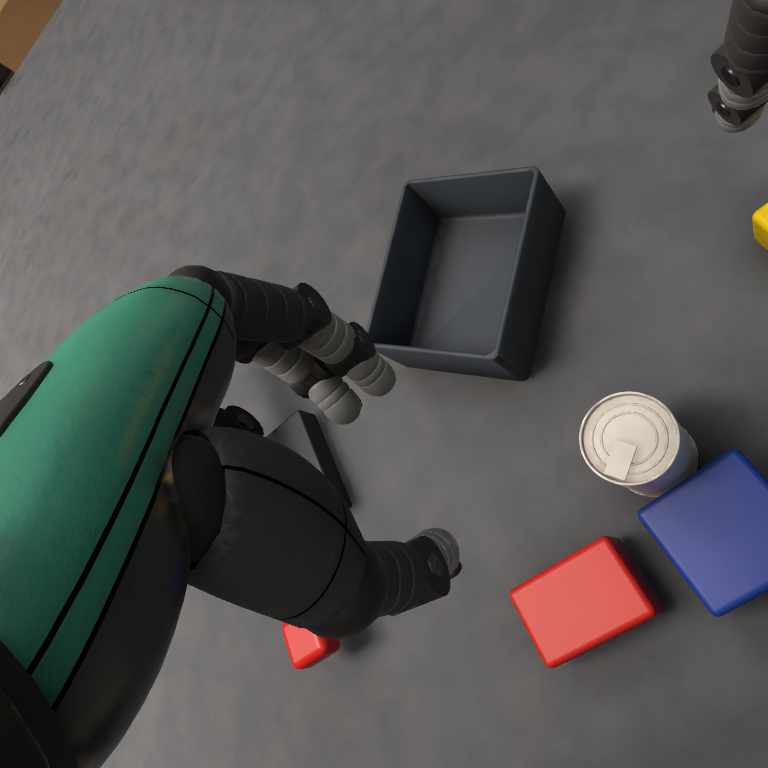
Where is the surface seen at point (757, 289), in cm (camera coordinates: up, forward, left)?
(7.1, 43.1, -28.0)

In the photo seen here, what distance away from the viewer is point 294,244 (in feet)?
2.444

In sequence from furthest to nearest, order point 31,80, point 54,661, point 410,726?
1. point 31,80
2. point 410,726
3. point 54,661

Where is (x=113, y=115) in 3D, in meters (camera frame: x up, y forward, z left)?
(0.542, 1.160, 0.546)

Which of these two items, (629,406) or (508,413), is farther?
(508,413)

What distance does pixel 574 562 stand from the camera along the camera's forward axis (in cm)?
41.9

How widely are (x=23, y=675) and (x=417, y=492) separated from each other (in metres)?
0.501

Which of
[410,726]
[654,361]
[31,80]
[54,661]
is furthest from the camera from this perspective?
[31,80]

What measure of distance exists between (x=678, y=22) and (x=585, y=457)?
0.420m

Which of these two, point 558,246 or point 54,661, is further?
point 558,246

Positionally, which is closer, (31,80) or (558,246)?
(558,246)

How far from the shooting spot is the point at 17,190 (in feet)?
4.477

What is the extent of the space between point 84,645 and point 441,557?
10.8 cm

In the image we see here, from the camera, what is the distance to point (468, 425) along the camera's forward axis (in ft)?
1.770

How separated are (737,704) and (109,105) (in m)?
1.379

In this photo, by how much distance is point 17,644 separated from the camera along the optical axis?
64 mm

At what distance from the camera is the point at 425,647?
0.510m

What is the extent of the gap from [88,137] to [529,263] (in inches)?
43.90

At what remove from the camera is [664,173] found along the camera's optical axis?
0.492 meters

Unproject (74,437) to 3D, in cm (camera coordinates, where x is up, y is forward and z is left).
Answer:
(-0.8, 8.4, 4.5)

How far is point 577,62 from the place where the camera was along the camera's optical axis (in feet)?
1.866

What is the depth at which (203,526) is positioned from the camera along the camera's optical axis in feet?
0.307

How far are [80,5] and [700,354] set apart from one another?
1.680m
